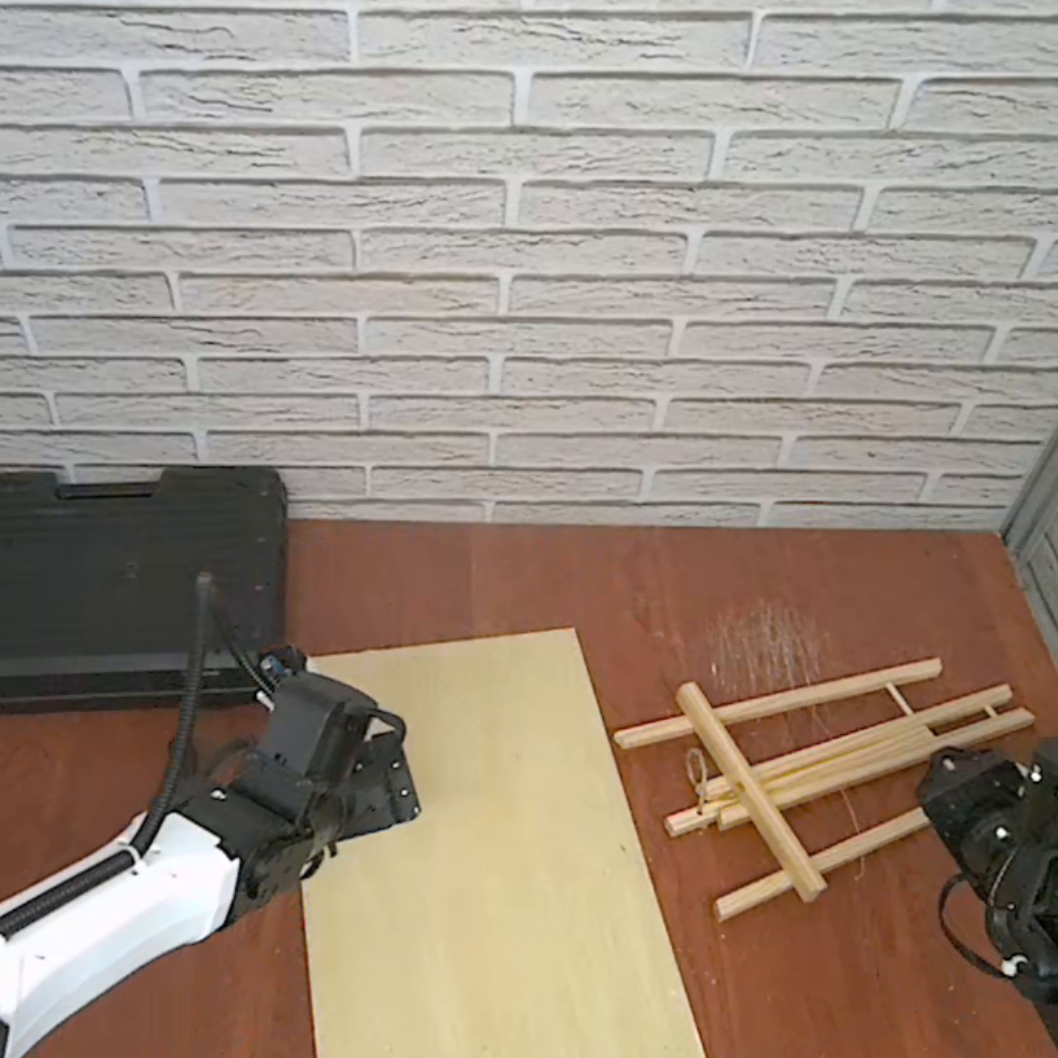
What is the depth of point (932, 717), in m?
1.068
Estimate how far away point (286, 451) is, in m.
1.186
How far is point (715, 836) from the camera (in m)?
0.991
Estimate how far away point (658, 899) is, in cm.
95.5
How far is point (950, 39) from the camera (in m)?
0.869
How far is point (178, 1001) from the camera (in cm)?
90.5
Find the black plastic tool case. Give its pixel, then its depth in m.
(27, 596), 1.073 m
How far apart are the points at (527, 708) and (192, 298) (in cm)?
50.0
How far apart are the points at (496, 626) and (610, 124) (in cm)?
47.1
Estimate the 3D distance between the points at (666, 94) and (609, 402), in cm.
31.6
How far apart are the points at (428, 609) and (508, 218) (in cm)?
39.6
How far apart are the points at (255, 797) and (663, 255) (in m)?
0.639
